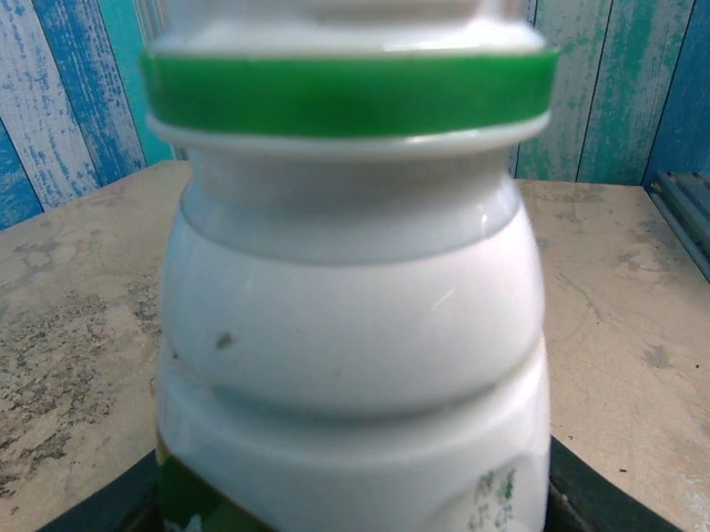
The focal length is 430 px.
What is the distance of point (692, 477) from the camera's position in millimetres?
199

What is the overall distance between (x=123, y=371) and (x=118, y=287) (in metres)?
0.119

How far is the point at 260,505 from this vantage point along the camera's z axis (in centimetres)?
5.8

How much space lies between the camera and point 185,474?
62mm

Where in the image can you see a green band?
(350, 94)

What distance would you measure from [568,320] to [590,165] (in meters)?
0.371

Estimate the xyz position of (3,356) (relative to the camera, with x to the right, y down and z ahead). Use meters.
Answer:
(-0.246, 0.063, 0.298)

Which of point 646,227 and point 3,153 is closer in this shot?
point 646,227

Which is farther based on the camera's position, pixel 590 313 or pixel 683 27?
pixel 683 27

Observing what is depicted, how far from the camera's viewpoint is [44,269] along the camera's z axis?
40.6 centimetres

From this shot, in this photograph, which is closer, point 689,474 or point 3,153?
point 689,474

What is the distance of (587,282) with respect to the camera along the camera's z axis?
0.345 meters

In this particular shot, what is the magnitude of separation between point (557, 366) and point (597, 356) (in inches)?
1.11

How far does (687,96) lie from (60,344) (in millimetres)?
693

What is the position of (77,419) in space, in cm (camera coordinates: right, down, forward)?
(-16.1, 8.8, 24.6)

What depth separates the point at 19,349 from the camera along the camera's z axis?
304 millimetres

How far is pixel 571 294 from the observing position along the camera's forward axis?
1.090 feet

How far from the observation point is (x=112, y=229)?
48.0cm
